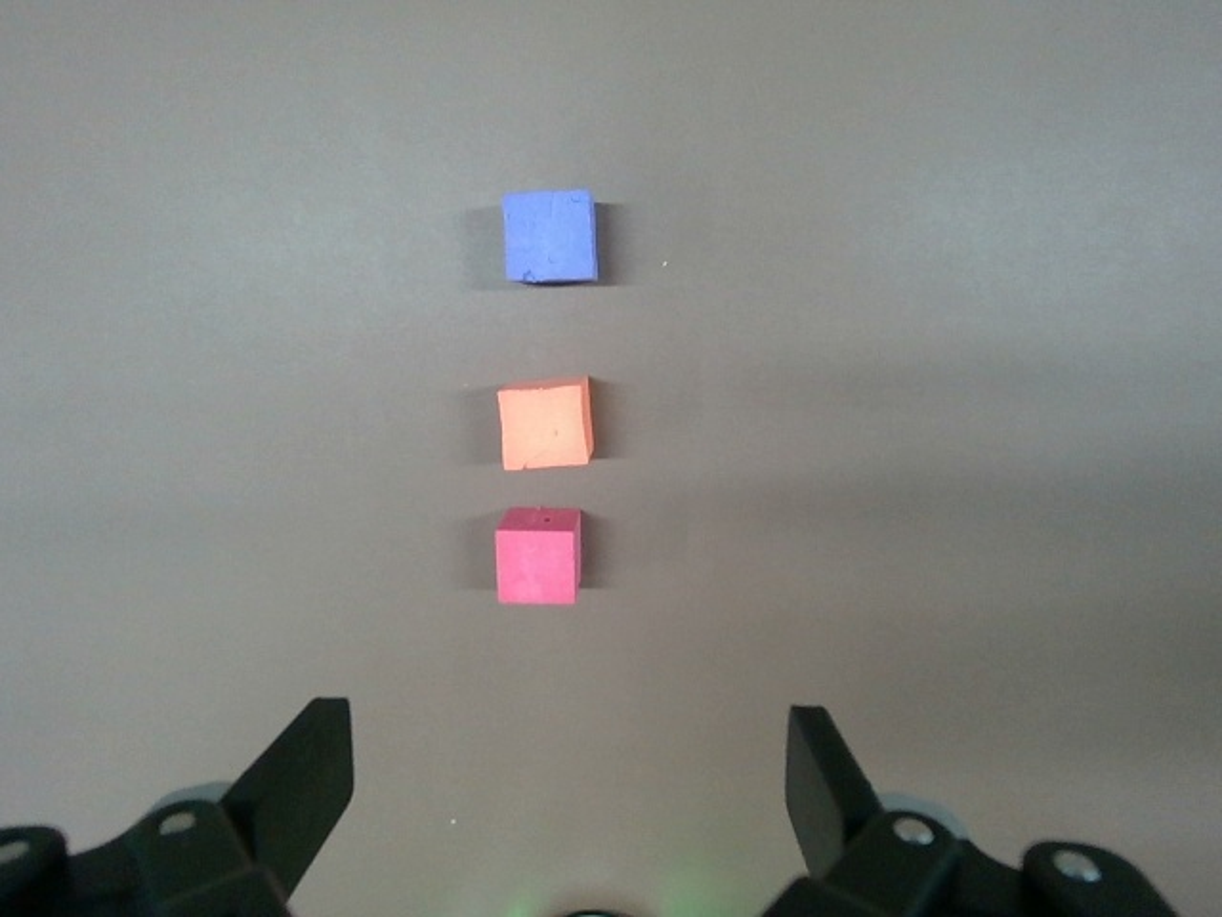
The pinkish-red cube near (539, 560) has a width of 0.065m.
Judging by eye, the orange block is 0.536m from the camera.
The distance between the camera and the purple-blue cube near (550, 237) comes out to 0.511m.
